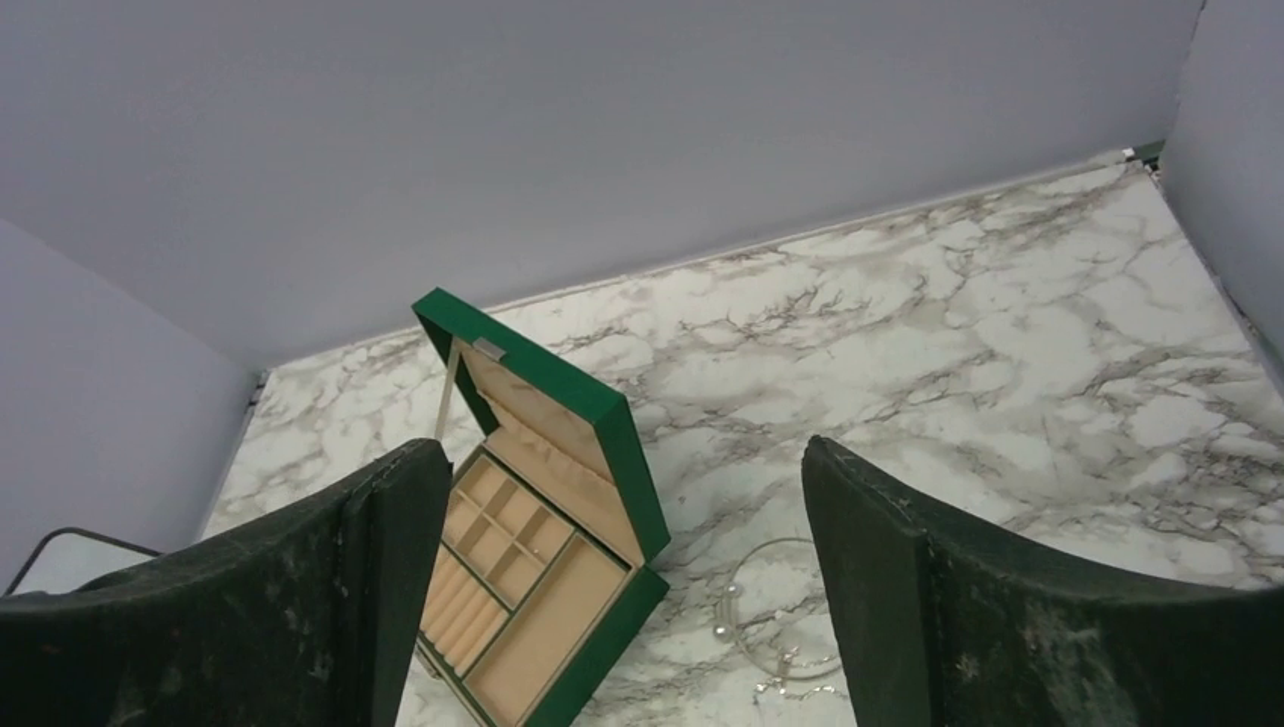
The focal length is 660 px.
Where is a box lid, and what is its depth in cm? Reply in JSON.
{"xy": [591, 430], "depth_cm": 42.7}
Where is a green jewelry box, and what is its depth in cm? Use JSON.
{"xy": [545, 589], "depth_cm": 55.5}
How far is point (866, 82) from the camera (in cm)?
59.2
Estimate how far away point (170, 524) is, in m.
0.856
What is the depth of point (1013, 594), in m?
0.063
